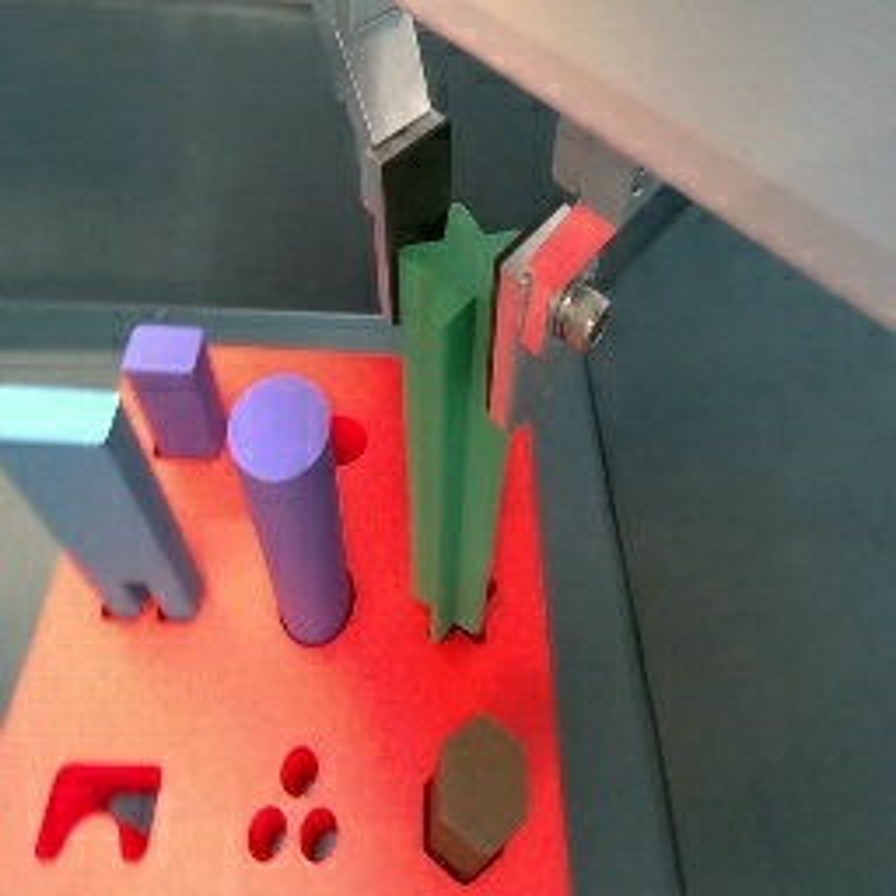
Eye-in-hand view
To place the dark hexagonal peg at the purple cylinder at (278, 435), the robot would have to move it horizontally to the left in the image.
Considering only the image's vertical axis, the way the dark hexagonal peg lies from the purple cylinder is down.
